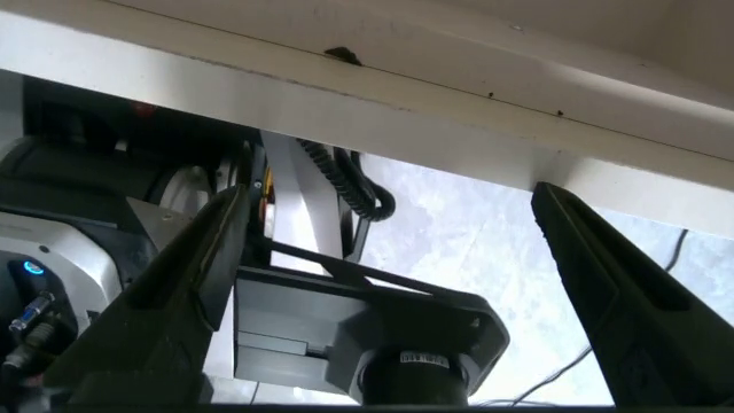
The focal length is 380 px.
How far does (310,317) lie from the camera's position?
0.309 metres

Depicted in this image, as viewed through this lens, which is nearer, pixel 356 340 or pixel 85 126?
pixel 356 340

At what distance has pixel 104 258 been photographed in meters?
0.313

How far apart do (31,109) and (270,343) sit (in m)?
0.402

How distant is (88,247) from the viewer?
1.006 ft

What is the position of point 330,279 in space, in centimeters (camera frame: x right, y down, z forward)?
(-2.8, 5.7, 29.9)

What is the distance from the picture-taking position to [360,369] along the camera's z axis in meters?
0.320

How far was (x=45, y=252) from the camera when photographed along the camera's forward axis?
29.6cm

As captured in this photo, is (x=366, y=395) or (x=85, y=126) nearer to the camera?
(x=366, y=395)

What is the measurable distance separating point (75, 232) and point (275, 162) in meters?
0.228

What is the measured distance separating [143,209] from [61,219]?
61mm

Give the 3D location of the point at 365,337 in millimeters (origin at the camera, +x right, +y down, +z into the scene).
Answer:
(0, 107, 310)

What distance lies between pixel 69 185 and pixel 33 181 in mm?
27

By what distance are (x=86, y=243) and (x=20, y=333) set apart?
0.322 feet

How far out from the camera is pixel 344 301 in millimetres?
298

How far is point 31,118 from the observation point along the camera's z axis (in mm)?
439

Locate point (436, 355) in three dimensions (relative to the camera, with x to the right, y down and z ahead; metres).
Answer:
(0.058, 0.121, 0.308)

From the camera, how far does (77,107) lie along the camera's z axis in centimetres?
44.1

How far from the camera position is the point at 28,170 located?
1.118 feet

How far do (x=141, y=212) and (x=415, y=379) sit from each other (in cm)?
26.7
